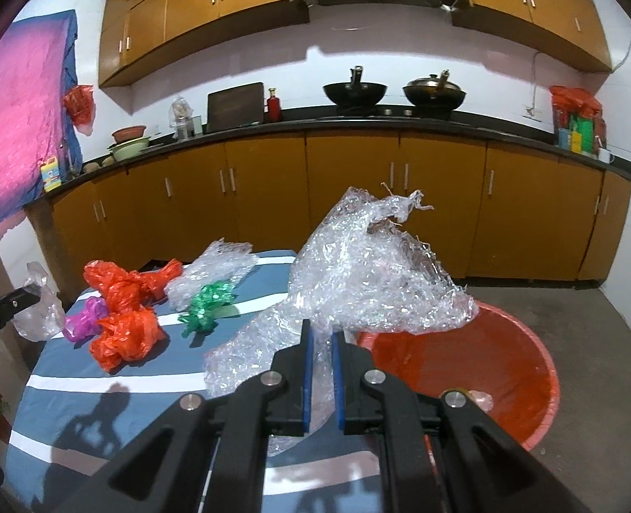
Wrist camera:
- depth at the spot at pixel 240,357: 13.6cm
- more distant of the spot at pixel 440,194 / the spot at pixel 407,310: The spot at pixel 440,194
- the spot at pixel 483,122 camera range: 120.0cm
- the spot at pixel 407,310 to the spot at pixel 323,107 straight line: 159.2cm
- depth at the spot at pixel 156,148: 128.1cm
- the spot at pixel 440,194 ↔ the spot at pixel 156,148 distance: 157.7cm
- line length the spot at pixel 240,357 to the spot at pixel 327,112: 157.6cm
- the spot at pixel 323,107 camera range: 140.0cm
